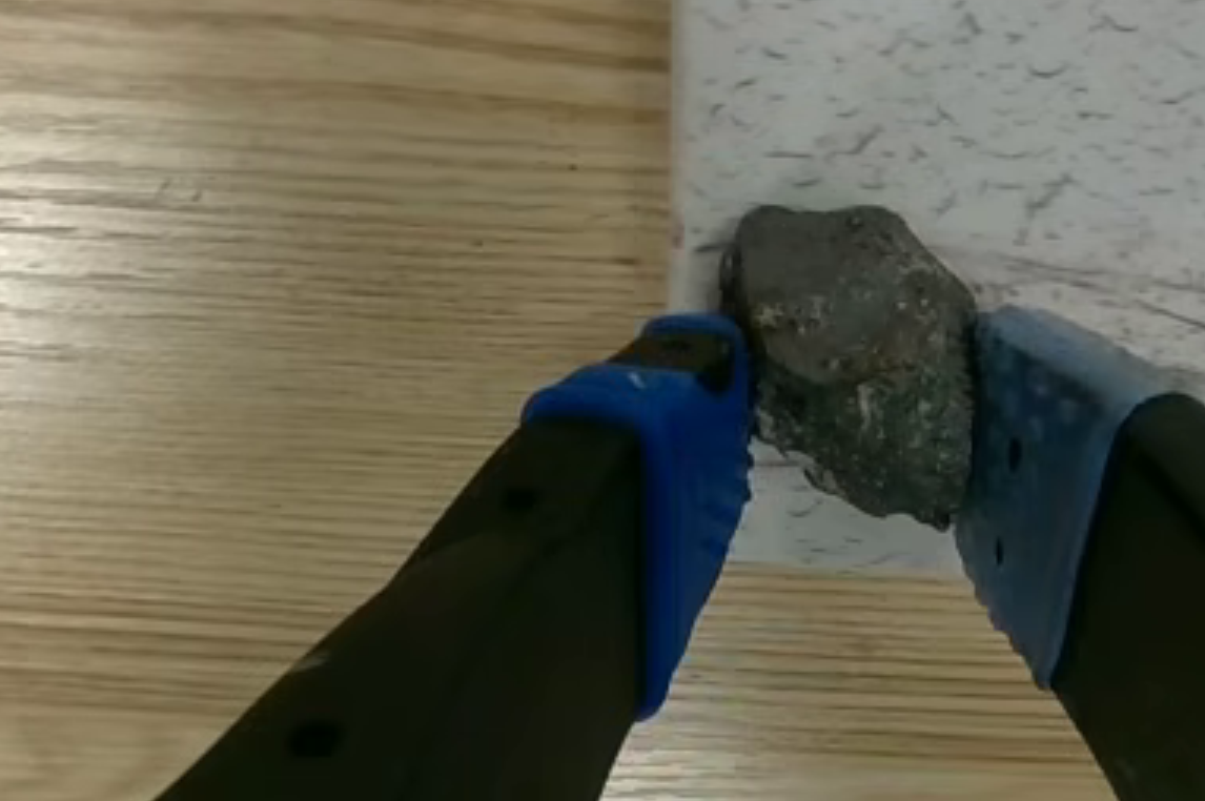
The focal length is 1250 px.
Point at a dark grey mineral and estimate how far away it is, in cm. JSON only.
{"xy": [856, 323], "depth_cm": 11.9}
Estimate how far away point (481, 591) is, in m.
0.089
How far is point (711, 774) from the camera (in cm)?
16.4
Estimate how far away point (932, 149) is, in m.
0.105
